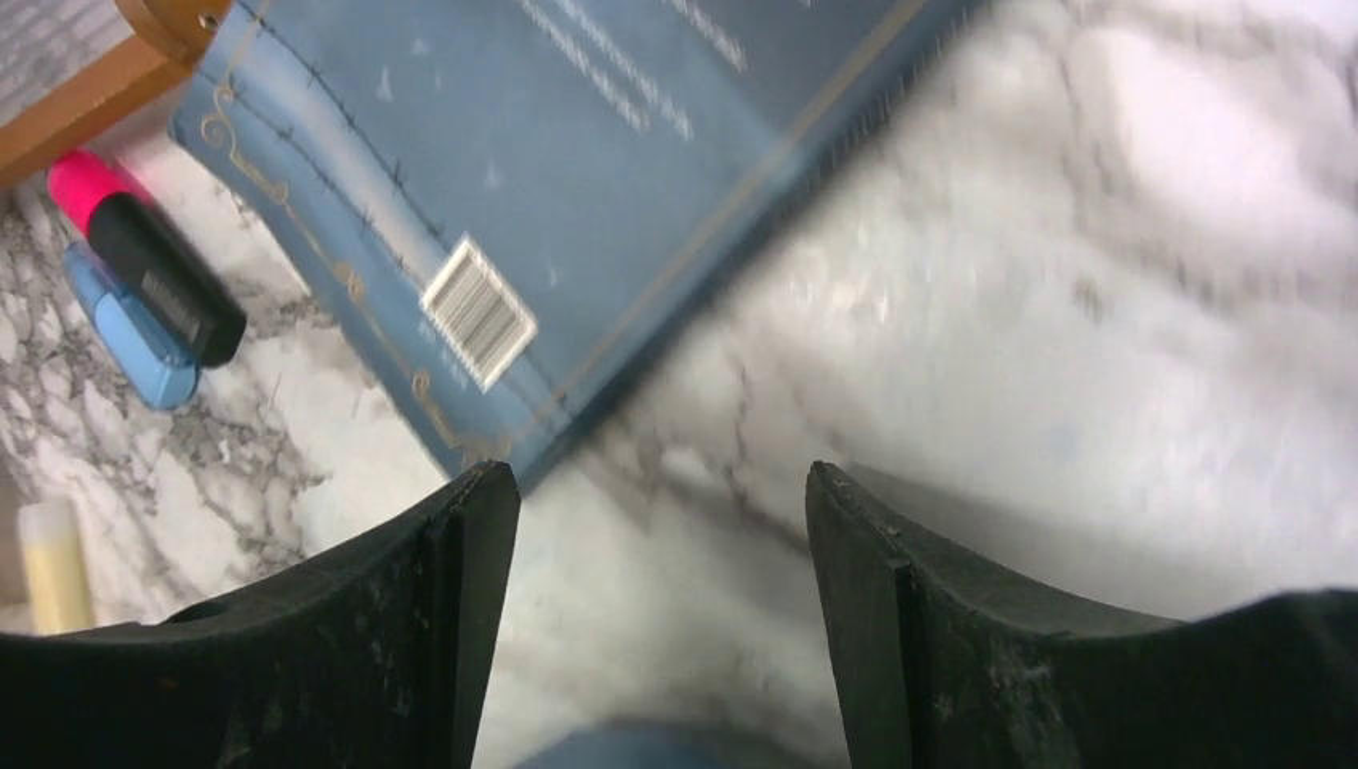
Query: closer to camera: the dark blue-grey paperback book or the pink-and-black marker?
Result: That's the dark blue-grey paperback book.
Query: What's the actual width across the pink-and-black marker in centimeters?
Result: Around 2.6 cm across.
